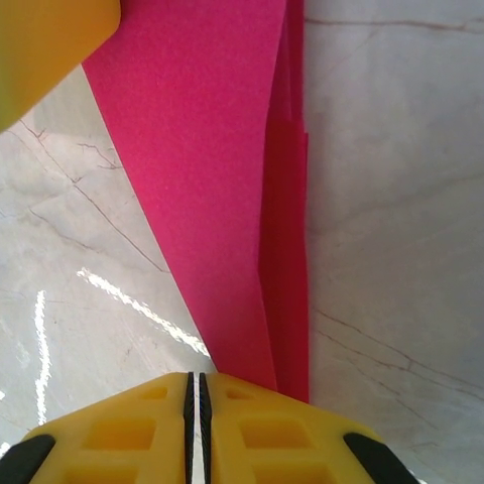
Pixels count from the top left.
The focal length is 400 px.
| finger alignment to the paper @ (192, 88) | 0 cm to the left, then 7 cm up |
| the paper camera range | 7 cm |
